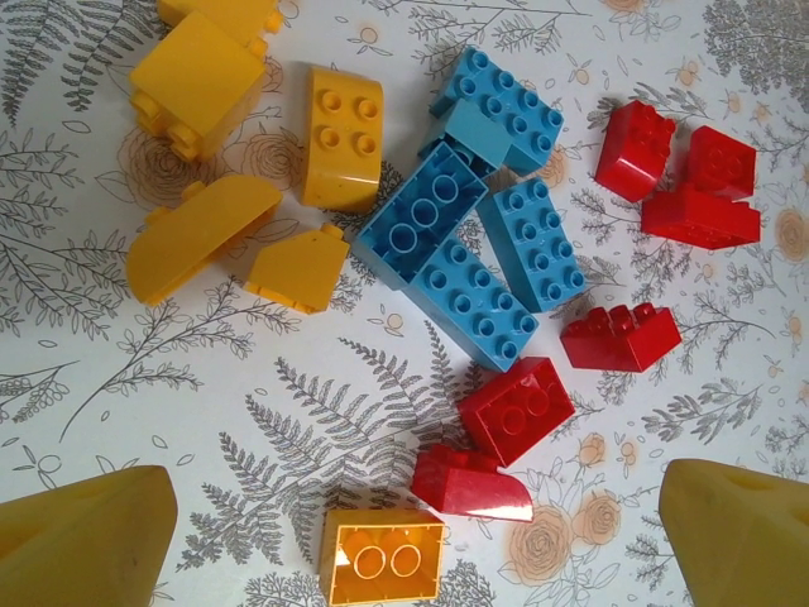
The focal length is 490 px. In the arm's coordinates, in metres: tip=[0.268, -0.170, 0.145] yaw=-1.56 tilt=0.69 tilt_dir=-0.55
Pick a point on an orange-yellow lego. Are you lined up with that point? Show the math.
Orange-yellow lego: at (344, 154)
Going straight down, the gripper lands at: (296, 416)
Error right in the image ≈ 0.015 m
Error up in the image ≈ 0.112 m
Image right, in the arm's axes = (cos(yaw), sin(yaw)) = (cos(-1.56), sin(-1.56)) = (0.011, -1.000)
Image up, in the arm's axes = (-sin(yaw), cos(yaw)) = (1.000, 0.011)
Move = error right × image right + error up × image up = 0.015 × (0.011, -1.000) + 0.112 × (1.000, 0.011) = (0.112, -0.014) m
Target = tip + move = (0.268, -0.170) + (0.112, -0.014) = (0.380, -0.184) m
Length of the move = √(0.112² + (-0.014)²) = 0.113 m
Lined up (within 0.02 m)? 0.113 ≥ 0.02, so no
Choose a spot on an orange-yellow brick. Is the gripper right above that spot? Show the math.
Orange-yellow brick: at (197, 85)
Going straight down, the gripper lands at: (296, 416)
Error right in the image ≈ -0.044 m
Error up in the image ≈ 0.125 m
Image right, in the arm's axes = (cos(yaw), sin(yaw)) = (cos(-1.56), sin(-1.56)) = (0.011, -1.000)
Image up, in the arm's axes = (-sin(yaw), cos(yaw)) = (1.000, 0.011)
Move = error right × image right + error up × image up = -0.044 × (0.011, -1.000) + 0.125 × (1.000, 0.011) = (0.125, 0.045) m
Target = tip + move = (0.268, -0.170) + (0.125, 0.045) = (0.393, -0.125) m
Length of the move = √(0.125² + 0.045²) = 0.133 m
Lined up (within 0.02 m)? 0.133 ≥ 0.02, so no
